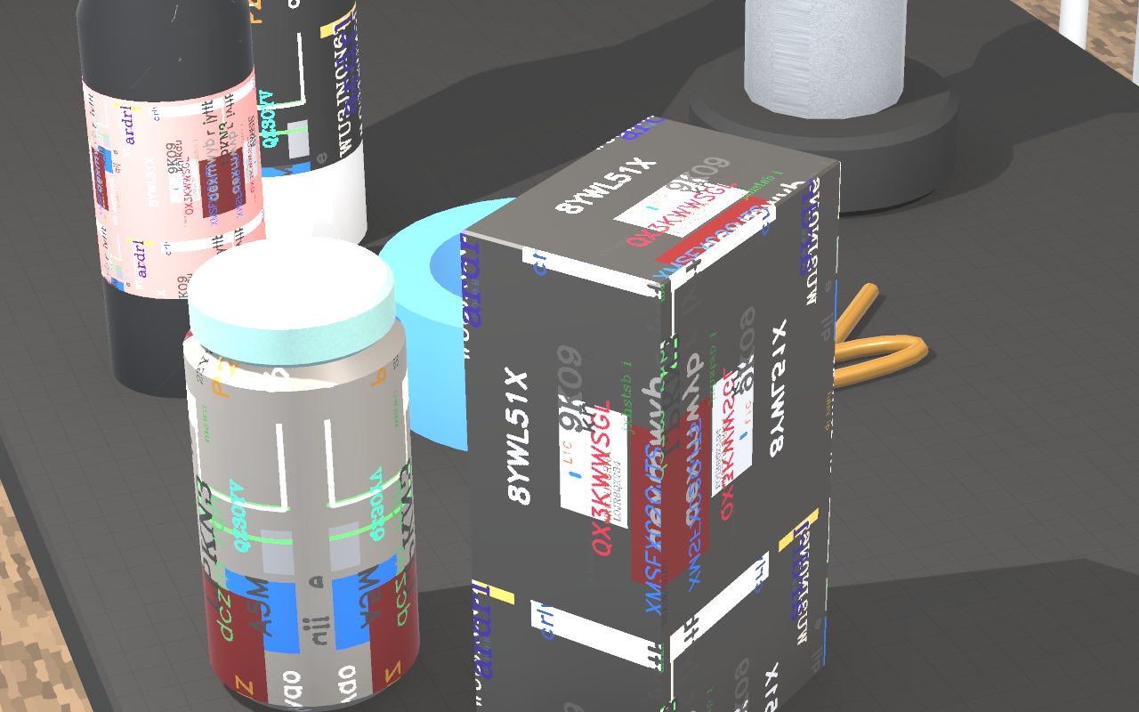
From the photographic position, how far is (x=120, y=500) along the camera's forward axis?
0.964 metres

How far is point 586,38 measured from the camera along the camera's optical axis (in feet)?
4.407

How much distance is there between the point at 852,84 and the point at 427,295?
0.816 feet

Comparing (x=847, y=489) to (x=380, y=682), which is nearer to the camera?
(x=380, y=682)

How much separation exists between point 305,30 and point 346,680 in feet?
1.079

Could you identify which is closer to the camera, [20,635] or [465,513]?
[465,513]

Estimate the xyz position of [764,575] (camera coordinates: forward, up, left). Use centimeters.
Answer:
(81.6, -6.3, -5.6)

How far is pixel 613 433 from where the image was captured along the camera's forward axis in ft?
2.462

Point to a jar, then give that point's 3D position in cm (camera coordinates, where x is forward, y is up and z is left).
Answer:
(302, 472), at (80.6, -3.3, 7.5)

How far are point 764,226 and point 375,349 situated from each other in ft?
0.397

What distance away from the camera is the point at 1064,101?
1.266m

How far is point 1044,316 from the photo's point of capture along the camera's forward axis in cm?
107.7

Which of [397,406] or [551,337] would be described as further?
[397,406]

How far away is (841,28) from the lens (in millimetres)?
1143

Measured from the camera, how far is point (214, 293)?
804 millimetres

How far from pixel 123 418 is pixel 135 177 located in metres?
0.088

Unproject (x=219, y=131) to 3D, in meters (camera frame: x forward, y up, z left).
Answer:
(0.988, 0.078, 0.121)

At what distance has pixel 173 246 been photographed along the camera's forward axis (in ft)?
3.282
